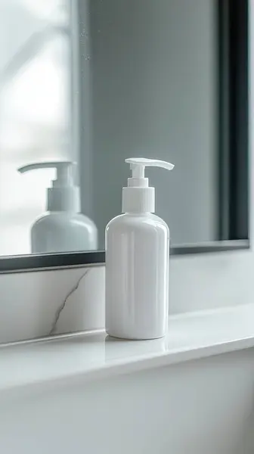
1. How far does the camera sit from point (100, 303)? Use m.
0.934 m
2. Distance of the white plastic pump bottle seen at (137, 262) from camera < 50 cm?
no
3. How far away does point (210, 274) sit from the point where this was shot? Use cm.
103.8 cm
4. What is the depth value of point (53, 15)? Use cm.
90.1 cm
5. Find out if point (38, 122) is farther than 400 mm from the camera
yes
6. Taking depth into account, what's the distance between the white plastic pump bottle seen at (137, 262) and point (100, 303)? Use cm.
8.2 cm
